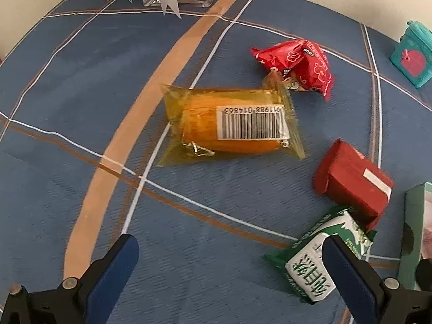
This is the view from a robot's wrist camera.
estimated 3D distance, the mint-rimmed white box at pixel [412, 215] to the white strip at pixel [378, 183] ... 0.063 m
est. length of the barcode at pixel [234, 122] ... 0.047 m
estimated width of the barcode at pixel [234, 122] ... 0.023 m
